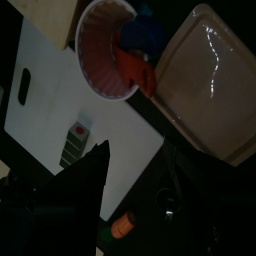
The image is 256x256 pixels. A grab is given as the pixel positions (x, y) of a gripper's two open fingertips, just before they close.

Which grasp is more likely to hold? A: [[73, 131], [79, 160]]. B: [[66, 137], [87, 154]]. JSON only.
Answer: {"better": "B", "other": "finger_hits_object"}

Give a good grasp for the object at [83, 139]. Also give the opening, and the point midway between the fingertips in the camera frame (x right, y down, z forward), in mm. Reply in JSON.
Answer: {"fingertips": [[65, 135], [88, 153]], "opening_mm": 65, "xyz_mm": [-124, 29, 373]}

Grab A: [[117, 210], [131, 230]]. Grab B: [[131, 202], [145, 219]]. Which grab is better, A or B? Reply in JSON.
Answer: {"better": "A", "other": "misses"}

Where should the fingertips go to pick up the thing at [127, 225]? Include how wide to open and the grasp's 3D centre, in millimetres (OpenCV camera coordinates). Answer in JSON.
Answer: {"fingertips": [[113, 209], [133, 233]], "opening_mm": 76, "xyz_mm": [-14, 186, 416]}

